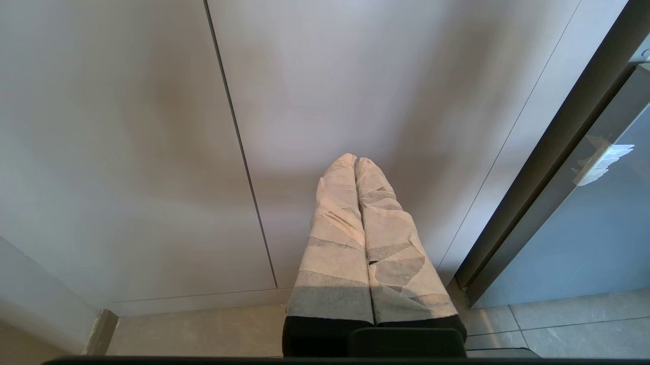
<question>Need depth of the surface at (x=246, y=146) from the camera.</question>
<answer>Approximately 19.8 inches.</answer>
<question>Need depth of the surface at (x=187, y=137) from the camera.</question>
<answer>Approximately 18.7 inches.</answer>
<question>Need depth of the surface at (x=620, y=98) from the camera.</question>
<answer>Approximately 18.9 inches.</answer>
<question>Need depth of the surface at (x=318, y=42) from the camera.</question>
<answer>Approximately 15.6 inches.</answer>
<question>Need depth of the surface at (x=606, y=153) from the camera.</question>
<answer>Approximately 19.9 inches.</answer>
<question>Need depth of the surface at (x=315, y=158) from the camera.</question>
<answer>Approximately 21.5 inches.</answer>
